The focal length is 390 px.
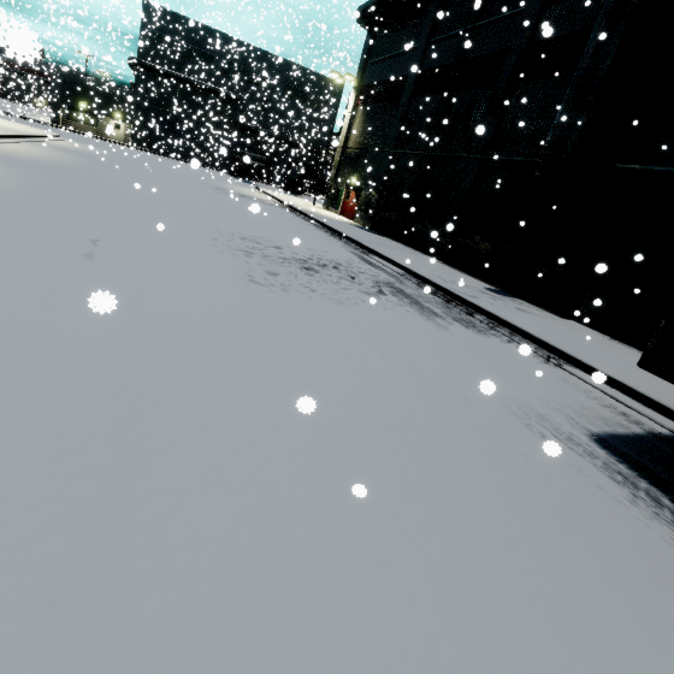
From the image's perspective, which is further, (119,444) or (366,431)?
(366,431)

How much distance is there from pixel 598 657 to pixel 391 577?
1.34 metres

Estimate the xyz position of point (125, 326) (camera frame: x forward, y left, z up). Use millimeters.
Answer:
(4643, 2588, 129)

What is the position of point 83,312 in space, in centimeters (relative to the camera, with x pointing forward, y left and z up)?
(466, 313, 31)

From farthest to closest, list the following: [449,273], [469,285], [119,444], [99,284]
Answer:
[449,273] > [469,285] > [99,284] > [119,444]

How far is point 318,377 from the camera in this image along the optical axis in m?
4.85

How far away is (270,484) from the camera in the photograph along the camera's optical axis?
3.01 m

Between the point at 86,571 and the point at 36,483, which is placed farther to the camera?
the point at 36,483

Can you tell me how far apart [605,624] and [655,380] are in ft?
25.1

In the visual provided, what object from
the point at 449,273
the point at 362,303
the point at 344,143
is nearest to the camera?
the point at 362,303

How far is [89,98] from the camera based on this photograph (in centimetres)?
4223

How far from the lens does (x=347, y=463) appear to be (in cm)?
348

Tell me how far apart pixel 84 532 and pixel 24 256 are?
5362mm

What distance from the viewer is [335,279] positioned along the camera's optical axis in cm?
1013

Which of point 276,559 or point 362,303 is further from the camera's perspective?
point 362,303

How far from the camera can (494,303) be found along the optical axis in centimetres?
1185

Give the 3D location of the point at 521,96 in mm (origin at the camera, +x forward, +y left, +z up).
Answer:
(15795, -7600, 9914)

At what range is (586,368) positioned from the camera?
8.22 metres

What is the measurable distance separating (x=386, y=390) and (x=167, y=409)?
269cm

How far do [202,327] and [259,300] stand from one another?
1837 millimetres

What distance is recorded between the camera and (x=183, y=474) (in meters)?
2.85

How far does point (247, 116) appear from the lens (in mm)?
49047

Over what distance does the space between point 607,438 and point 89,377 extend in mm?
6580
